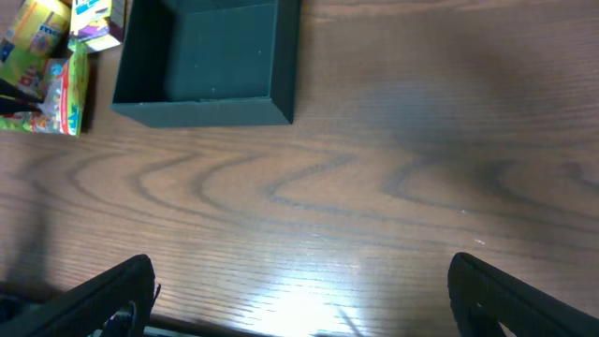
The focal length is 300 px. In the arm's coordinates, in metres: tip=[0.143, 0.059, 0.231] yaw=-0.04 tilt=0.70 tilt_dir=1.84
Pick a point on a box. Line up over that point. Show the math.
Box: at (207, 70)
Spot straight below the gripper: (352, 251)
Offset right in the image: about -0.190 m
Offset up in the image: about 0.237 m
Image right, in the arm's axes = (cos(yaw), sin(yaw)) = (cos(-0.04), sin(-0.04)) = (0.999, -0.040)
Image up, in the arm's axes = (-sin(yaw), cos(yaw)) = (0.040, 0.999)
Move = offset right * image right + offset up * image up = -0.190 * (0.999, -0.040) + 0.237 * (0.040, 0.999) = (-0.180, 0.244) m
Target = tip + move = (0.143, 0.059) + (-0.180, 0.244) = (-0.037, 0.303) m
Length of the move = sqrt((-0.180)^2 + 0.244^2) = 0.303 m
Lined up before the move (within 0.02 m)? 0.303 >= 0.02, so no
